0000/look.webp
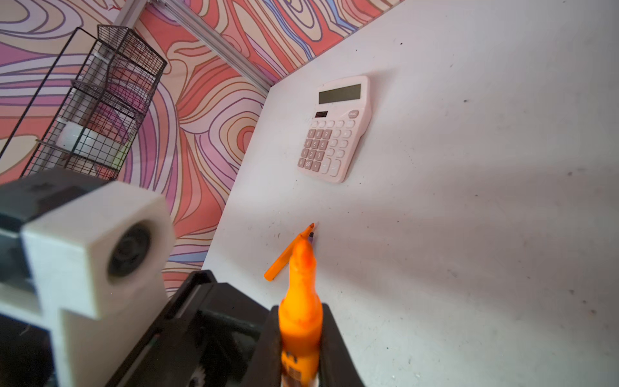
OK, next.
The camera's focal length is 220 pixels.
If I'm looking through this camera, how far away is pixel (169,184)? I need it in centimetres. 60.2 centimeters
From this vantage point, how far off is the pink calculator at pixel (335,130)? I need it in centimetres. 33.6 centimeters
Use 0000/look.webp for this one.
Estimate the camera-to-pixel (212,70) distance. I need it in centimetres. 65.3 centimeters
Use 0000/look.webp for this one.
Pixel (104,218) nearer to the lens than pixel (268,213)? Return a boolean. true
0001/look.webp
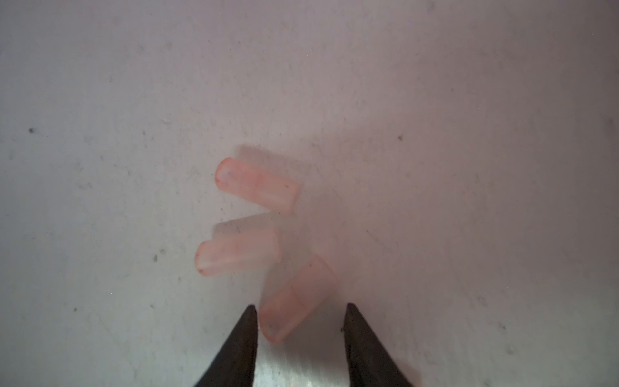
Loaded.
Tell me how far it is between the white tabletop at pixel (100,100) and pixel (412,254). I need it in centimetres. 17.9 centimeters
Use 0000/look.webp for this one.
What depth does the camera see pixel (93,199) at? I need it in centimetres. 6.6 centimeters
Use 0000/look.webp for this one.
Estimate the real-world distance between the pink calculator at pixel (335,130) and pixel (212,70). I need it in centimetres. 51.4 centimeters
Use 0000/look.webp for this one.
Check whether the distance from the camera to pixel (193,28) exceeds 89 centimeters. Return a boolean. false
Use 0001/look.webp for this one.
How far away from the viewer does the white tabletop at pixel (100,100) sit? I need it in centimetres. 12.1 centimeters
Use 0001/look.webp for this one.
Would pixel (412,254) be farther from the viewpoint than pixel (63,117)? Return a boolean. false
